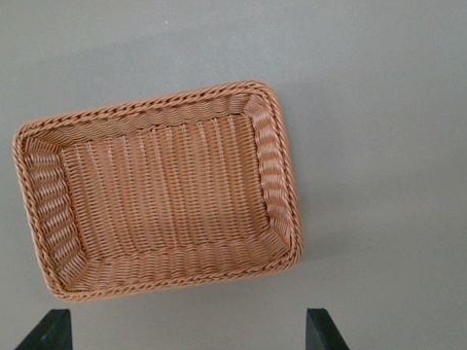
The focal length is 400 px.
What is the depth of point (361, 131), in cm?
54.6
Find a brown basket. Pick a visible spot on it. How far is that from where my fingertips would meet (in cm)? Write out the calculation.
Where the fingertips would meet: pixel (190, 318), depth ≈ 16.4 cm
Brown basket: pixel (160, 193), depth ≈ 56.7 cm
Forward = object depth - fingertip depth = 56.7 - 16.4 = 40.3 cm
Right of the fingertips ≈ -6.6 cm
Down from the fingertips ≈ -2.6 cm
Straight-line distance = sqrt(forward^2 + right^2 + down^2) = sqrt(40.3^2 + (-6.6)^2 + (-2.6)^2) = 40.9 cm
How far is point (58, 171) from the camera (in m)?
0.565
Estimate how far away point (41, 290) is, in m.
0.595
